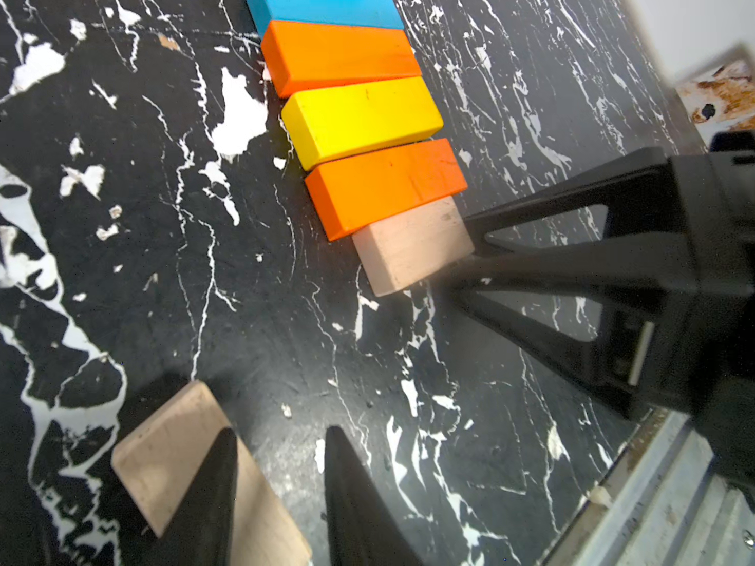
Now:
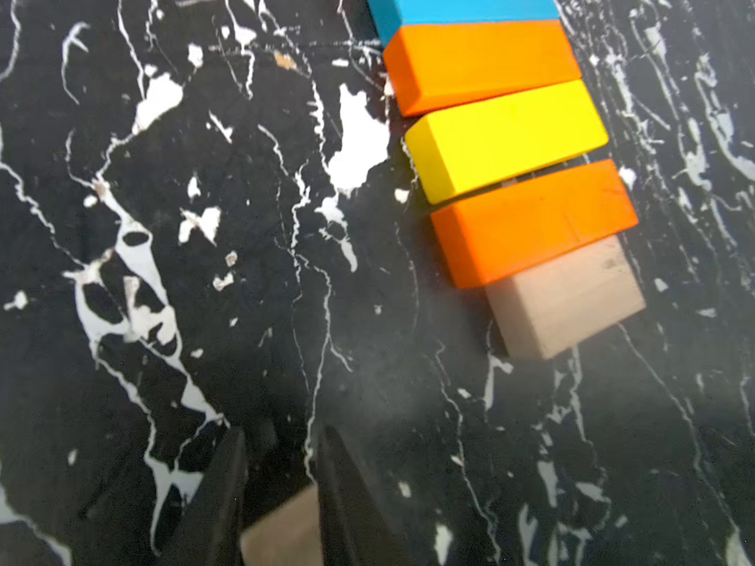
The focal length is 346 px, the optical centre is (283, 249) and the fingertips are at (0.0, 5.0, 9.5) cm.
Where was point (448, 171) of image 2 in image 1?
[313, 139]
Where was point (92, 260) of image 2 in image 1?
out of view
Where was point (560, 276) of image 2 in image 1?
[408, 226]
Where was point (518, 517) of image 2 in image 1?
[386, 427]
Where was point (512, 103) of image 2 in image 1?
[366, 90]
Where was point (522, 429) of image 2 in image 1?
[387, 354]
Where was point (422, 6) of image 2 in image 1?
[291, 7]
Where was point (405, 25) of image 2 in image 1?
[275, 20]
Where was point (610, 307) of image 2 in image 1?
[448, 250]
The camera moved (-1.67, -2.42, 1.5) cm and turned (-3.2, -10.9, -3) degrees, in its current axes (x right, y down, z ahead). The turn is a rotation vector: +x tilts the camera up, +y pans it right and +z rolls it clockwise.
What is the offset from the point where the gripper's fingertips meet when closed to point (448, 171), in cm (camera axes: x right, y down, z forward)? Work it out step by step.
Match in image 1: (313, 139)
Lens distortion: small
With the camera's turn undone = (313, 139) rotated by (3.2, 10.9, 3) degrees = (389, 116)
Disparity in x = 389 - 448 = -59 px
Pixels from centre = 389 - 283 = 106 px
Depth = (focal length * move right - pixels from centre * move ahead) / disparity = (346 * (-1.67) - 106 * 1.5) / (-59) = (-577.82 - 159) / (-59) = -736.82 / (-59) = 12.5 cm
Right of the camera = (x - centre x) * depth / focal length = (448 - 283) * 12.5 / 346 = 6.0 cm
Down from the camera = (y - centre y) * depth / focal length = (171 - 249) * 12.5 / 346 = -2.8 cm
Offset = (right, down, depth) - fingertips = (6.0, -2.8, 12.5) - (0.0, 5.0, 9.5) = (6.0, -7.8, 3.0) cm
Between the fingers? no
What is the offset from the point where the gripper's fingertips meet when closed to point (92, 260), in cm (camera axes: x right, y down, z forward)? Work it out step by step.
Match in image 1: out of view, so can't triangulate
Depth by eye ≈ 10.1 cm
Right of the camera = (x - centre x) * depth / focal length = (92 - 283) * 10.1 / 346 = -5.6 cm
Down from the camera = (y - centre y) * depth / focal length = (260 - 249) * 10.1 / 346 = 0.3 cm
Offset = (right, down, depth) - fingertips = (-5.6, 0.3, 10.1) - (0.0, 5.0, 9.5) = (-5.6, -4.7, 0.6) cm
Between the fingers? no
